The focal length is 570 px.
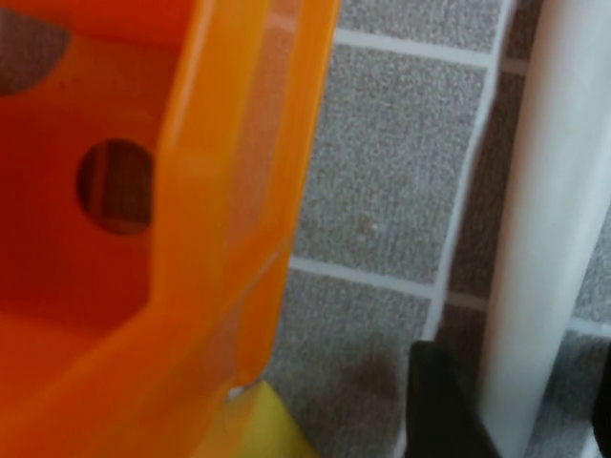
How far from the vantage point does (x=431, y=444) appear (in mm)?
75

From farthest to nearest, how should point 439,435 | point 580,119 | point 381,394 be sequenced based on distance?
point 381,394, point 580,119, point 439,435

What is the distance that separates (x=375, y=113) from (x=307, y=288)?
37 millimetres

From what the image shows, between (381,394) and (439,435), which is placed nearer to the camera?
(439,435)

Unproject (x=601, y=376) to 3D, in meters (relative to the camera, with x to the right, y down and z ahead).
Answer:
(0.058, 0.027, 0.113)

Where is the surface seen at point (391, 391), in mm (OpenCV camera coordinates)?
(18, 32, 118)

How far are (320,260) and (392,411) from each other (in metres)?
0.035

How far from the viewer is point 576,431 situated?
0.380 feet

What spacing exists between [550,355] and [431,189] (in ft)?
0.122

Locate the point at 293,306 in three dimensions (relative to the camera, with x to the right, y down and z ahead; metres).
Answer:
(-0.002, 0.014, 0.117)

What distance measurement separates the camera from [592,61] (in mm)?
96

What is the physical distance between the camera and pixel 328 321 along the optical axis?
0.384ft

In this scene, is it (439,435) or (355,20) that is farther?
(355,20)

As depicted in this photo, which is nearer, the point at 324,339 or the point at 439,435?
the point at 439,435

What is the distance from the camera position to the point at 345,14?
0.350ft

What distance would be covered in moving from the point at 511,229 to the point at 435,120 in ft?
0.080

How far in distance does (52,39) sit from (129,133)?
2.3cm

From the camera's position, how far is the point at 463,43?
0.346 feet

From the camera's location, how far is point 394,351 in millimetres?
117

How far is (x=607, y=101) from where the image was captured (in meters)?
0.097

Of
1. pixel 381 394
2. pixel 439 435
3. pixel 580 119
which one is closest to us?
pixel 439 435

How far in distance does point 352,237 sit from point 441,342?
28mm

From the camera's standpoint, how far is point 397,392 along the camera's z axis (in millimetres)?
118
